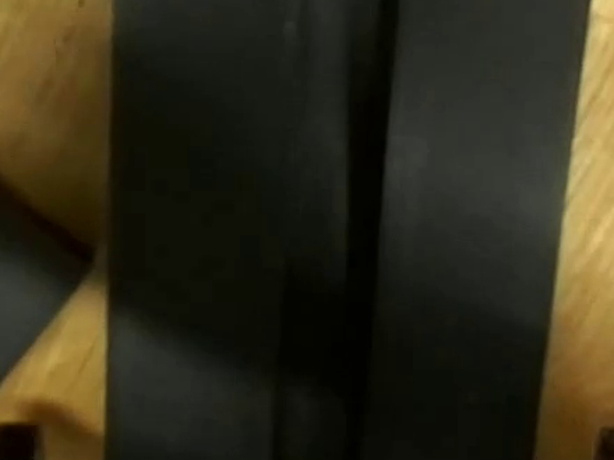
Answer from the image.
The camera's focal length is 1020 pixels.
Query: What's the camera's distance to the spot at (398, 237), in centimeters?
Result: Approximately 15.0 centimeters
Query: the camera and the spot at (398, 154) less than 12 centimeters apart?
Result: No
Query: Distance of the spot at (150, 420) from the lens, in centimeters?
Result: Approximately 14.9 centimeters
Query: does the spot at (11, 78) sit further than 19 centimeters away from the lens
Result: No
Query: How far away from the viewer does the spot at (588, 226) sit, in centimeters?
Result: Approximately 16.9 centimeters
